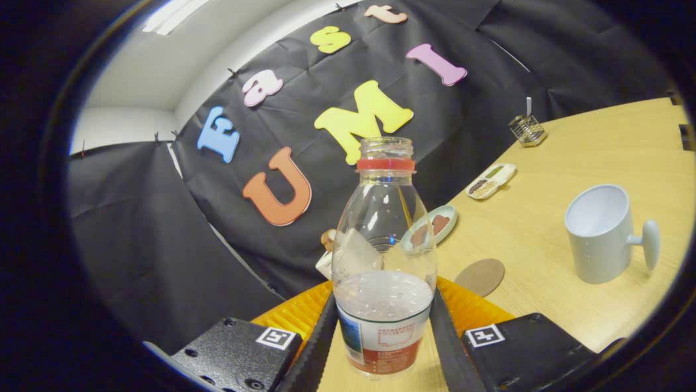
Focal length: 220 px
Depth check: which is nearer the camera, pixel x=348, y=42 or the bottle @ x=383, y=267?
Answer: the bottle @ x=383, y=267
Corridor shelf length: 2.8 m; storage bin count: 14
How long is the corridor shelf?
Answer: It's 2.8 m long.
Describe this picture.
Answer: A gripper holds an open clear plastic bottle near a wooden table with a mug and dishes, in front of a black curtain with colorful letters.
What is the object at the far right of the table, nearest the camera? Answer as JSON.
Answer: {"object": "mug"}
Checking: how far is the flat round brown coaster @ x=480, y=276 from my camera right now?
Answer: ~10.8in
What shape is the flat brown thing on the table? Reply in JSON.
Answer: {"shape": "round"}
